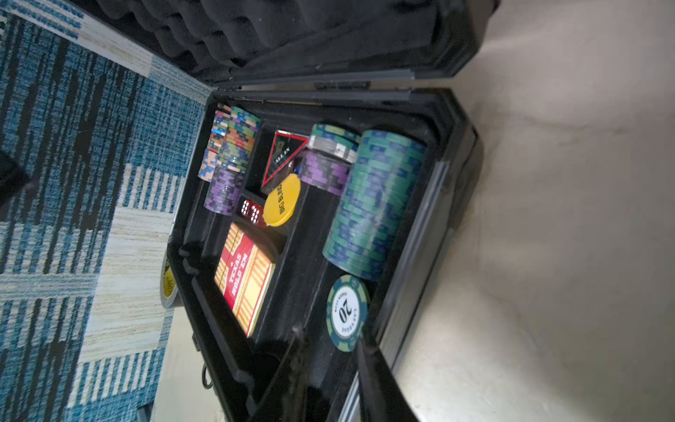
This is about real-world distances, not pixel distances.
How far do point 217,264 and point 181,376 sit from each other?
20.8 centimetres

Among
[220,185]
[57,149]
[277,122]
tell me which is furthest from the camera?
[57,149]

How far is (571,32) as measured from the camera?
0.111 metres

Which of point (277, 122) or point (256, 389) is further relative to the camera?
point (277, 122)

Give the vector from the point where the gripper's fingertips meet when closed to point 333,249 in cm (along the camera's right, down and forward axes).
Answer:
(-0.1, -2.9, 4.2)

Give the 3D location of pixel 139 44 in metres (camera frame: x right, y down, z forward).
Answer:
(-0.206, -0.164, 0.251)

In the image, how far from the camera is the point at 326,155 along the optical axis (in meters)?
0.155

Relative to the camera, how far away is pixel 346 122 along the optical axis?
0.157m

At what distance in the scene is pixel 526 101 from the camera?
119 millimetres

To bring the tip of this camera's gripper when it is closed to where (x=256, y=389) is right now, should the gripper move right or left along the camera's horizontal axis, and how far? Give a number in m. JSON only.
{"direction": "left", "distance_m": 0.051}

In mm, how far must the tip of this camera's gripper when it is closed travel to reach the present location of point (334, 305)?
52

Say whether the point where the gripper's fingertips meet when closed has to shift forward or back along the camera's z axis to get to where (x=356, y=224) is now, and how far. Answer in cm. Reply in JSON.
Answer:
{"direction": "forward", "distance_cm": 3.4}

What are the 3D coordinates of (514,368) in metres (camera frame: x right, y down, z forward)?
(0.082, 0.067, 0.107)

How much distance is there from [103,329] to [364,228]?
0.538 m

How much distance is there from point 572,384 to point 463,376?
41 millimetres

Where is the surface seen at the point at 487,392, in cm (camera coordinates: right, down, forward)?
(7.3, 8.1, 11.2)

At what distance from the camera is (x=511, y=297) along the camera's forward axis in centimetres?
11.1

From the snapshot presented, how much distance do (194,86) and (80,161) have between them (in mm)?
219

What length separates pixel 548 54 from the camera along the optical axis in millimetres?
116

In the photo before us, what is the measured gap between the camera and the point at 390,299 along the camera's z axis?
0.335 feet

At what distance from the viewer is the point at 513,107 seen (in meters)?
0.122

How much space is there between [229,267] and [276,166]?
0.107 meters

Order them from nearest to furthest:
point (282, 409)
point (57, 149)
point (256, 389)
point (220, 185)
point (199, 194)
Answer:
point (282, 409), point (256, 389), point (220, 185), point (199, 194), point (57, 149)

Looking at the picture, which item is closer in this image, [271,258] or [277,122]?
[271,258]

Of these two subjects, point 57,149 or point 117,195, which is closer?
point 57,149

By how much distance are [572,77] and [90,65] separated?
0.562 m

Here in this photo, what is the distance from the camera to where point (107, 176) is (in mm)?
389
